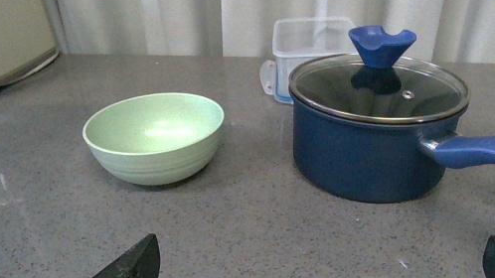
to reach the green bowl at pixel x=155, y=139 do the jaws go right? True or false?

false

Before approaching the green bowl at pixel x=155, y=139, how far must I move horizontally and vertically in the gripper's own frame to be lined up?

5.8 inches to the left, 5.2 inches down

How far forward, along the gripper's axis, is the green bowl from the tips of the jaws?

12.3 inches

